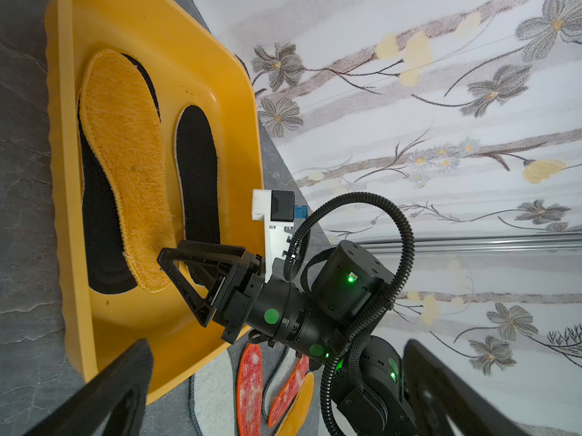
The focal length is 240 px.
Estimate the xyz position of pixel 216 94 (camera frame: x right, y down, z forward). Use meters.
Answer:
(-0.115, -0.177, 0.365)

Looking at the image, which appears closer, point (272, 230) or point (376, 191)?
point (272, 230)

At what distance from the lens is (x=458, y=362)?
0.722m

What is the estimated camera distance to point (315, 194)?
2.557 ft

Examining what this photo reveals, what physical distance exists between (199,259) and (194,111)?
21.0cm

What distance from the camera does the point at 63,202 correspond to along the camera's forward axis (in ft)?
0.506

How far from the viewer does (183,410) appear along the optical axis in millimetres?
300

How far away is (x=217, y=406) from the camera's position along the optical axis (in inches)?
13.49

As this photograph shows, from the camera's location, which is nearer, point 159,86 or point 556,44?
point 159,86

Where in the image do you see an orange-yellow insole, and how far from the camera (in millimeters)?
(125, 151), 229 millimeters

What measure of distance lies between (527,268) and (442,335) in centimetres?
32.1

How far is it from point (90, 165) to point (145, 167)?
0.046 meters

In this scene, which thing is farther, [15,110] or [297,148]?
[297,148]

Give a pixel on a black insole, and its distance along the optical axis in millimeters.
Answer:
(98, 226), 216 millimeters

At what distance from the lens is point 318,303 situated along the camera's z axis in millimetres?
246

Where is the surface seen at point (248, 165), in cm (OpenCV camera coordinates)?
(-6.5, -7.6, 37.1)

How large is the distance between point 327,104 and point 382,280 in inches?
16.22

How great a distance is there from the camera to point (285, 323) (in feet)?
0.781

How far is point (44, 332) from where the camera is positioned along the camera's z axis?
0.614 feet
